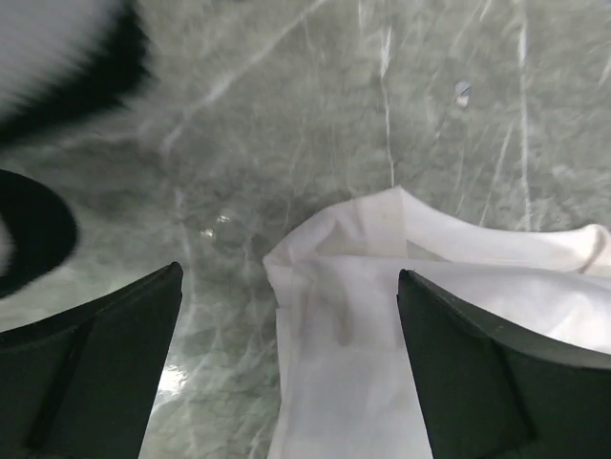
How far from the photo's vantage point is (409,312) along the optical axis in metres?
0.136

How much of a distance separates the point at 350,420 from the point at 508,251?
153 millimetres

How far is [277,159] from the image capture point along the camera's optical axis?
22.5 cm

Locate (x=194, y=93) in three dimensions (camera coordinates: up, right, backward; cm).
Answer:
(8.1, -6.4, -21.7)

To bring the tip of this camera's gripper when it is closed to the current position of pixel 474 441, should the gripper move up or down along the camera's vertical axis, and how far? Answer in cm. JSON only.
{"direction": "down", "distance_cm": 2.9}

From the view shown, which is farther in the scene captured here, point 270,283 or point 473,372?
point 270,283

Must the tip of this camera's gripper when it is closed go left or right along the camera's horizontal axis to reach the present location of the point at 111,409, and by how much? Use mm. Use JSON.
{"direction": "left", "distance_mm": 44}

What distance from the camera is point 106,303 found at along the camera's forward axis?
0.102 metres

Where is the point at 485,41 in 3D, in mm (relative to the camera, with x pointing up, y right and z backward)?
(128, 122, -249)

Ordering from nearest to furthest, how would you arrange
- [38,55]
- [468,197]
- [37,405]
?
[37,405], [38,55], [468,197]

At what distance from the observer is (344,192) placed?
23.2cm

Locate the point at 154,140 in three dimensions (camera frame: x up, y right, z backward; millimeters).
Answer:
(53, -86, -213)

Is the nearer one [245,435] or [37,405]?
[37,405]

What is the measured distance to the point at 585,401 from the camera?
51 mm

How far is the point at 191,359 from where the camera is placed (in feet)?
0.711

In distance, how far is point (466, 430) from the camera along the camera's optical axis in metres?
0.087

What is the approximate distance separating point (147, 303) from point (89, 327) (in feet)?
0.097

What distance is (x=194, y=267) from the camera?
21.7 centimetres

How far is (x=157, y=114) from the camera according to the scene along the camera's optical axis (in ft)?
0.701

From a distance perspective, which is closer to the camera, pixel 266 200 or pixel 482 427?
pixel 482 427

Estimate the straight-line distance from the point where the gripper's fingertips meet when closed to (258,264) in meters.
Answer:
0.077

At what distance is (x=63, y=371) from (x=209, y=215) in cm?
14.6

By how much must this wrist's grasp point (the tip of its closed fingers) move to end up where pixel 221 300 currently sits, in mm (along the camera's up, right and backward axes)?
(-23, -42, -70)

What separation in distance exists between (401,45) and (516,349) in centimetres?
22.1

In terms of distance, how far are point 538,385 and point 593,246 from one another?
26.3 centimetres

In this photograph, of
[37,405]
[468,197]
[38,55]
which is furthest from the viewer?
[468,197]

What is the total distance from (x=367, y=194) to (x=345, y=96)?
0.063m
